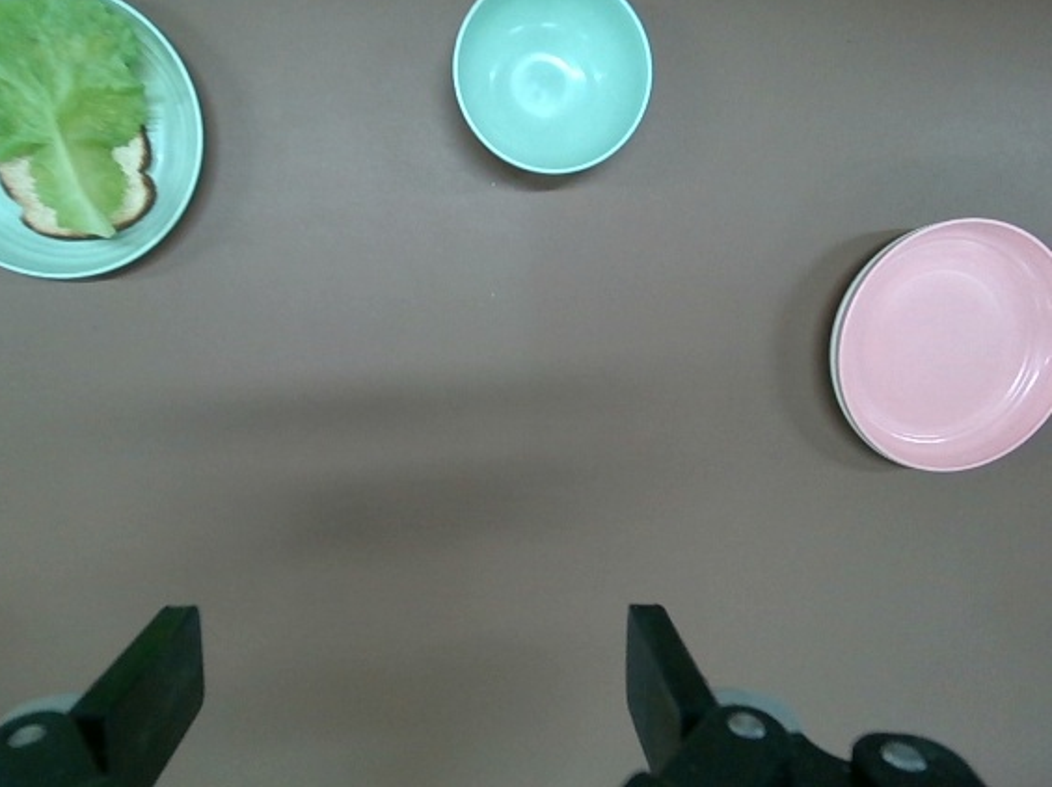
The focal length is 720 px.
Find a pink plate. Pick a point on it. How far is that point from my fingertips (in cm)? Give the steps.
Where the fingertips would meet: pixel (416, 621), depth ≈ 16.4 cm
Pink plate: pixel (943, 332), depth ≈ 57.0 cm
Ahead = object depth - fingertip depth = 57.0 - 16.4 = 40.6 cm
Right of the fingertips ≈ 39.3 cm
Down from the fingertips ≈ -7.5 cm
Total distance = √(ahead² + right² + down²) = √(40.6² + 39.3² + (-7.5)²) = 57.0 cm
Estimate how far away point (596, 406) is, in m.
0.56
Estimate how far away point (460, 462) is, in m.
0.56
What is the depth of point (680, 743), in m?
0.11
